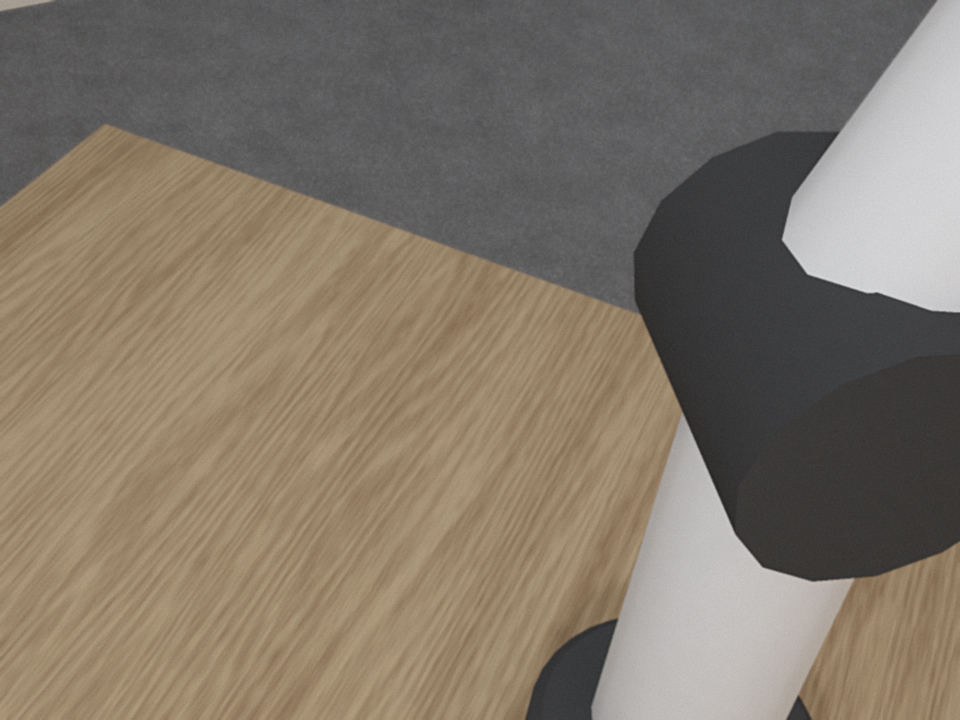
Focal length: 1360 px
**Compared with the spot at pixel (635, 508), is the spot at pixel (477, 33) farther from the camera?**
Yes.

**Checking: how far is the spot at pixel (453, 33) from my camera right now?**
Approximately 2074 millimetres.

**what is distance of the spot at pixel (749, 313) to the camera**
Approximately 285 millimetres.

